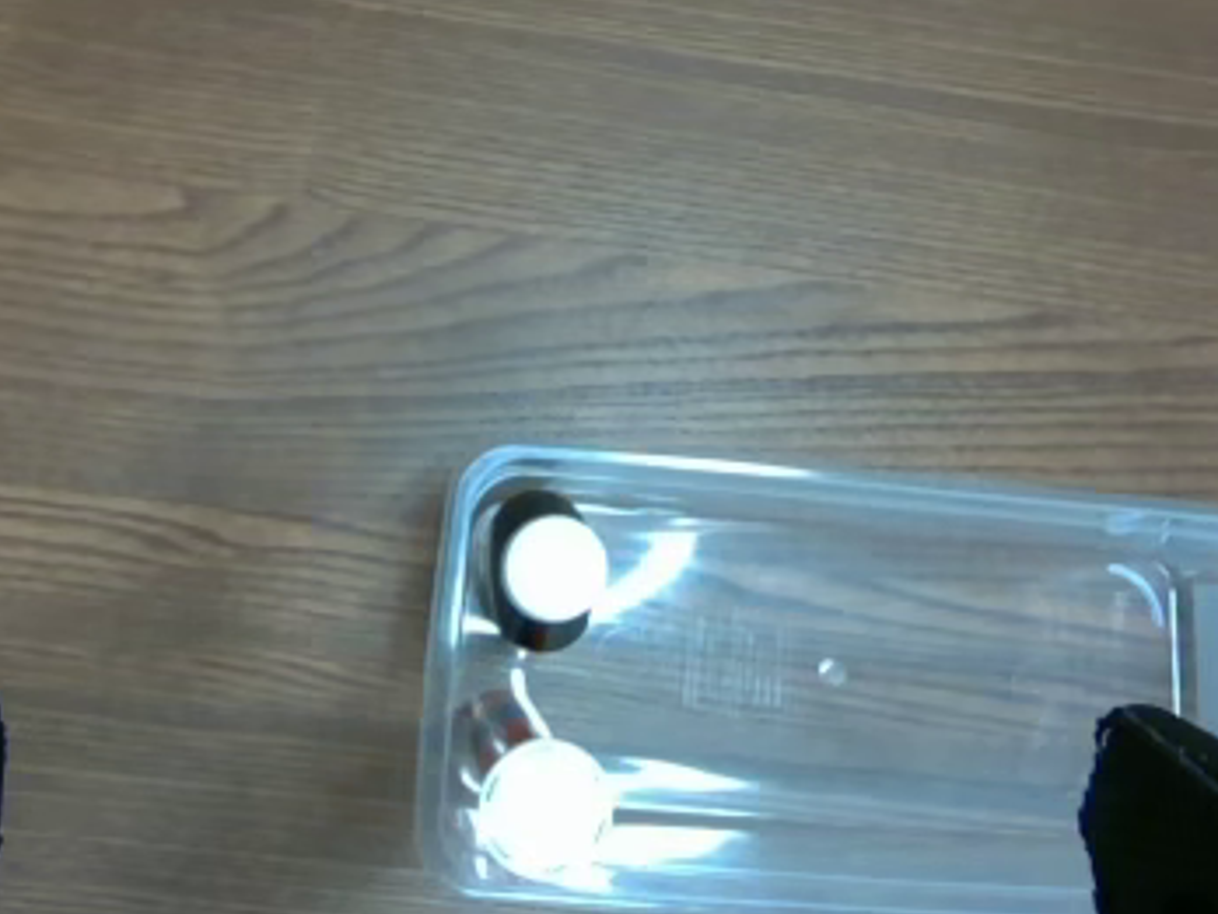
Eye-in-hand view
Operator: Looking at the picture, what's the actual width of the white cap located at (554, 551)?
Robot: 3.0 cm
